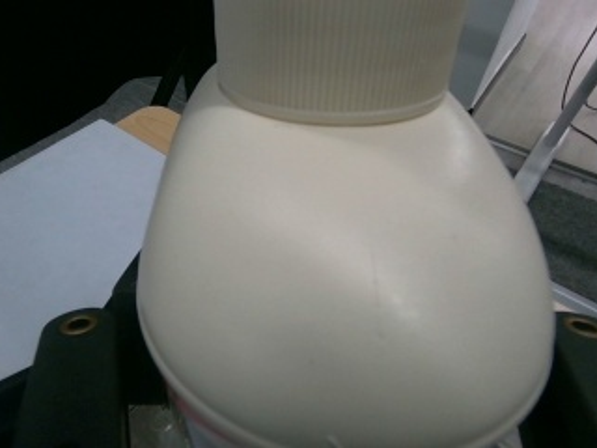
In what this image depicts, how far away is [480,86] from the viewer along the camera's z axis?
4.813 ft

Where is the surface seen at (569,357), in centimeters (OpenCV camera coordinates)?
(4.8, 2.4, 7.5)

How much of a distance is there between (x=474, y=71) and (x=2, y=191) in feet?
4.855

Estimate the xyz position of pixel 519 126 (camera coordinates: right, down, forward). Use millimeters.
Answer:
(813, -363, 1563)

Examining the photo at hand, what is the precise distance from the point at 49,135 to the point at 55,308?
113.8 cm

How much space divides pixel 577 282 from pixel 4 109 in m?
1.587

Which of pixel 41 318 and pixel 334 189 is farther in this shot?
pixel 41 318

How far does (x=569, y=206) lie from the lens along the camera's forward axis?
1.306m

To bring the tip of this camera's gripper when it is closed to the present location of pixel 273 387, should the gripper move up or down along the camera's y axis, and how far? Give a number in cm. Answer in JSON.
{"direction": "down", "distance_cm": 1.7}

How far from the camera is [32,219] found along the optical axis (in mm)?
320

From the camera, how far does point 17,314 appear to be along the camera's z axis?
0.264 m

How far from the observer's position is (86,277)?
288mm

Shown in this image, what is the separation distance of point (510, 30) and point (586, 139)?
1.559 ft

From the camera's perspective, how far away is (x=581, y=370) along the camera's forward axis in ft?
0.238

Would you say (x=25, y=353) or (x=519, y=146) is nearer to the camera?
(x=25, y=353)

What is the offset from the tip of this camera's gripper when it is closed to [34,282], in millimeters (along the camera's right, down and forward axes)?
(-193, 37, 168)

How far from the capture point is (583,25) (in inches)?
85.09

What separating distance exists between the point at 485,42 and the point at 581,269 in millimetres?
759

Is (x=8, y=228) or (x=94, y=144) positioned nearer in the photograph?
(x=8, y=228)

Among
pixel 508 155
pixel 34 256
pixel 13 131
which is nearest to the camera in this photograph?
pixel 34 256

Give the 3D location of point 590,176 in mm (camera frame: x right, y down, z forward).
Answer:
(953, -156, 1402)

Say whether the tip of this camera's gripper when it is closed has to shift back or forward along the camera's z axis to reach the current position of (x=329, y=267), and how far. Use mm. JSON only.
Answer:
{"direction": "back", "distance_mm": 53}

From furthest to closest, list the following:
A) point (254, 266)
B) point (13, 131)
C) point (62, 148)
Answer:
point (13, 131) > point (62, 148) > point (254, 266)

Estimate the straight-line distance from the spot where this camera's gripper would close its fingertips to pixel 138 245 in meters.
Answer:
0.237

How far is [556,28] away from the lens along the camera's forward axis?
2129 mm

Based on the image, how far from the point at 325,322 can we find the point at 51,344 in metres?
0.052

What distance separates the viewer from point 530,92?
171.5 cm
